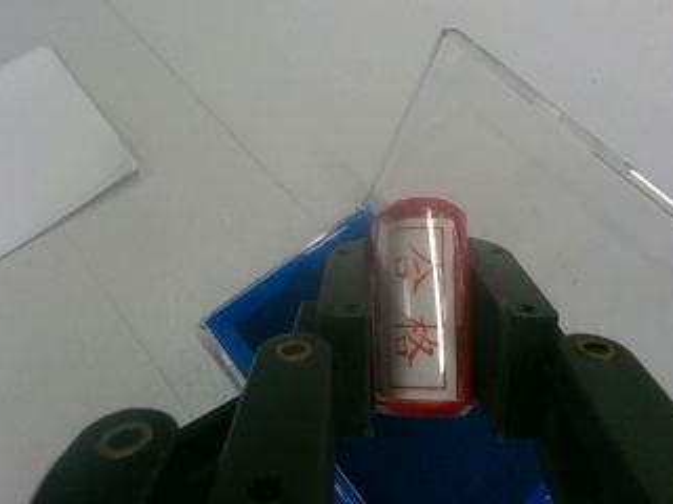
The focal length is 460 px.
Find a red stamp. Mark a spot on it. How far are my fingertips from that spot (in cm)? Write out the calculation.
Where the fingertips would meet: pixel (411, 278), depth ≈ 11.2 cm
Red stamp: pixel (419, 316), depth ≈ 8.8 cm
Ahead = object depth - fingertip depth = 8.8 - 11.2 = -2.4 cm
Right of the fingertips ≈ 0.0 cm
Down from the fingertips ≈ 0.6 cm
Total distance = √(ahead² + right² + down²) = √((-2.4)² + 0.0² + 0.6²) = 2.5 cm
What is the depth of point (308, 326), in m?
0.084
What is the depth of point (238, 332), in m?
0.178
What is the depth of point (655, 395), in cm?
6.0
